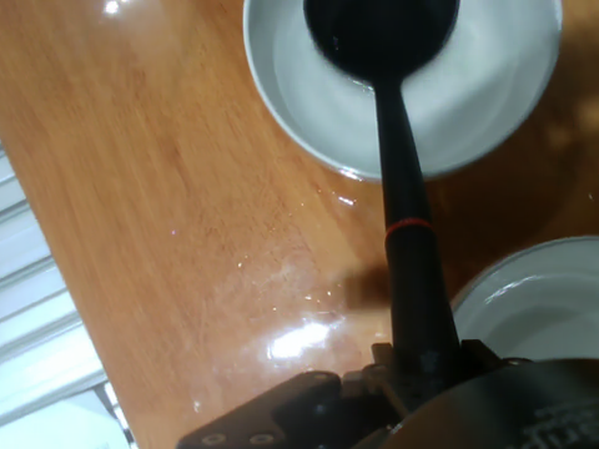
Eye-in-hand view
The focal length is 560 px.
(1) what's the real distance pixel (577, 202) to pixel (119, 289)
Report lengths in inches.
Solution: Around 12.8 in
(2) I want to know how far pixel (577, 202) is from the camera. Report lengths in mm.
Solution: Around 381 mm
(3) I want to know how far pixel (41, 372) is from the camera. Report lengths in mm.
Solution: Around 409 mm
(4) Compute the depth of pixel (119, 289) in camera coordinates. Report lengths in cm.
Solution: Around 40.7 cm
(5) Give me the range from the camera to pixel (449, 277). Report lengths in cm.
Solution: Around 38.6 cm
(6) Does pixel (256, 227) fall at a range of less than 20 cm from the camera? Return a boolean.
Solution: False
